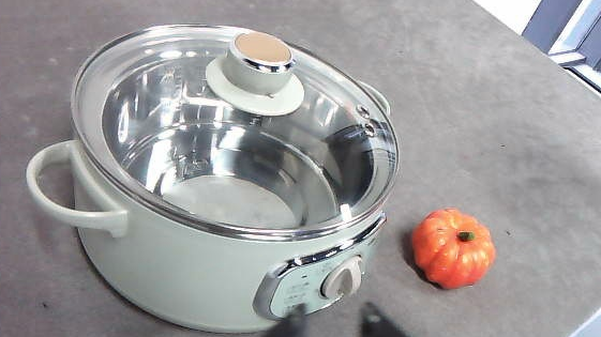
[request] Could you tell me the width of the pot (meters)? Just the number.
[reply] 0.236
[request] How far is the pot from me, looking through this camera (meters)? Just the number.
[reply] 0.317
